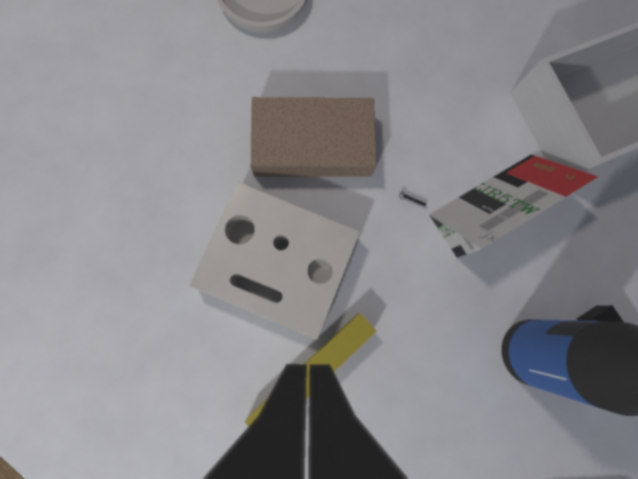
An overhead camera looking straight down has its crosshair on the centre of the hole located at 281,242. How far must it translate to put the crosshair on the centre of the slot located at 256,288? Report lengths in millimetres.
46
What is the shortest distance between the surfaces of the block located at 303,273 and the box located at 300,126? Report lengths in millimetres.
17
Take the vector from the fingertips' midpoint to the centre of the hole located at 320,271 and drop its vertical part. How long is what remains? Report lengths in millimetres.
56
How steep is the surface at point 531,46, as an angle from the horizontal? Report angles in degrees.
0
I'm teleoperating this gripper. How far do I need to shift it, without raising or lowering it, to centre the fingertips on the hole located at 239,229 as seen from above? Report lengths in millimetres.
108
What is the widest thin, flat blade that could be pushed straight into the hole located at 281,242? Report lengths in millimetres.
14
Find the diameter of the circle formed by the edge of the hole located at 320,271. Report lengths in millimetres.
23
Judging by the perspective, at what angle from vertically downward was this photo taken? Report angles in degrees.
10
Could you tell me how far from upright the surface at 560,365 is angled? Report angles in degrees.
0
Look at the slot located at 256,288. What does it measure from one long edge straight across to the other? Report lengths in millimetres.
11
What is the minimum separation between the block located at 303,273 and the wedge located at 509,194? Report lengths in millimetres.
76
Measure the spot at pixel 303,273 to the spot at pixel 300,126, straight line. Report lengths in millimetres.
137
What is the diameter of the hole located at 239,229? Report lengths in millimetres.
27
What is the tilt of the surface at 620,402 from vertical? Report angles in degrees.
28
